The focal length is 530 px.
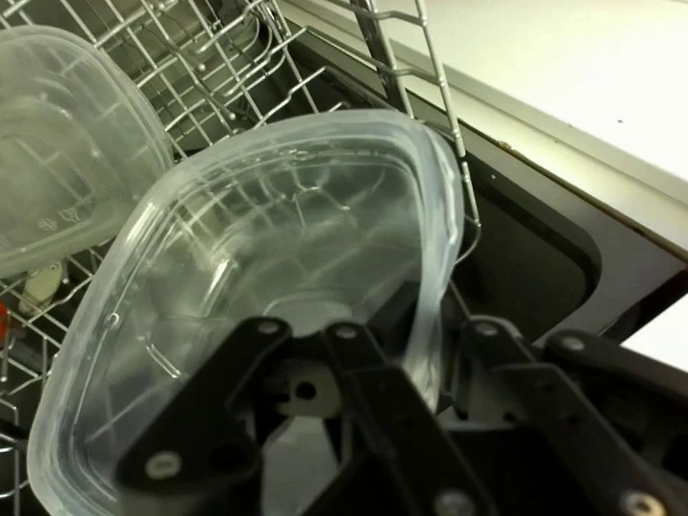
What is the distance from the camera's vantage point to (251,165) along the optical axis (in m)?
0.216

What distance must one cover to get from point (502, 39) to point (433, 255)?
1.326ft

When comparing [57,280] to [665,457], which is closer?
[665,457]

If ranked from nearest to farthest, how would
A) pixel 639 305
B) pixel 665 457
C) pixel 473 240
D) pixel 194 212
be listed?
pixel 665 457, pixel 194 212, pixel 639 305, pixel 473 240

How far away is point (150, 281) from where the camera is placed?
21.1cm

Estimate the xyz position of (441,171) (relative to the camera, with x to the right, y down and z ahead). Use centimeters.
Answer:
(3.2, -2.9, 17.6)

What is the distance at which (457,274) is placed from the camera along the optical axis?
0.430 meters

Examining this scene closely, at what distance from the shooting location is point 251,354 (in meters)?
0.112

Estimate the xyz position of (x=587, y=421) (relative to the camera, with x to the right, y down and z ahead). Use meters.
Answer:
(0.041, 0.028, 0.090)

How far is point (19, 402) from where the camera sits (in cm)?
50.4

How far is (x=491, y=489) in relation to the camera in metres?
0.084

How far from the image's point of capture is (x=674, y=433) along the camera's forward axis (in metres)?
0.104

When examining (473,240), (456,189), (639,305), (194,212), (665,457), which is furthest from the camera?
(473,240)

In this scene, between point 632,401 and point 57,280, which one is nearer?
point 632,401

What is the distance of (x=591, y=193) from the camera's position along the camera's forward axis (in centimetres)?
37.5

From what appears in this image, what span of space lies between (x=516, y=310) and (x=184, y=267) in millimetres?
258

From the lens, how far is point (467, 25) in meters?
0.522

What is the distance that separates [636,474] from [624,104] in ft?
1.224

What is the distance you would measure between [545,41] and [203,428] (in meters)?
0.474

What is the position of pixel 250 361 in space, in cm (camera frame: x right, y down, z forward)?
(-2.0, 2.2, 11.0)

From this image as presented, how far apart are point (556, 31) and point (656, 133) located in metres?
0.162

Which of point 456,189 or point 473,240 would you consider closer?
point 456,189

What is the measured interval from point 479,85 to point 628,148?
6.04 inches
